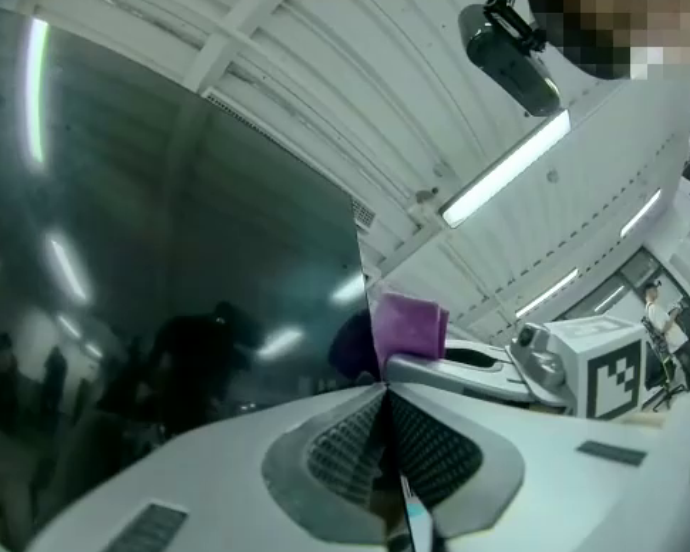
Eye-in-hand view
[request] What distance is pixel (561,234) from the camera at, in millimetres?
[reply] About 1976mm.
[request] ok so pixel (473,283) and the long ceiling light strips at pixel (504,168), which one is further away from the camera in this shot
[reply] Pixel (473,283).
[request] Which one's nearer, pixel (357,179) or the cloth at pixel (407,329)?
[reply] The cloth at pixel (407,329).
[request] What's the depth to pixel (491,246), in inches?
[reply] About 80.4in.
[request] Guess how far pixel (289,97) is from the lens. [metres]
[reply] About 1.055m.
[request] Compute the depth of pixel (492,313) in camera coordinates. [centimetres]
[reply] About 288.4cm.
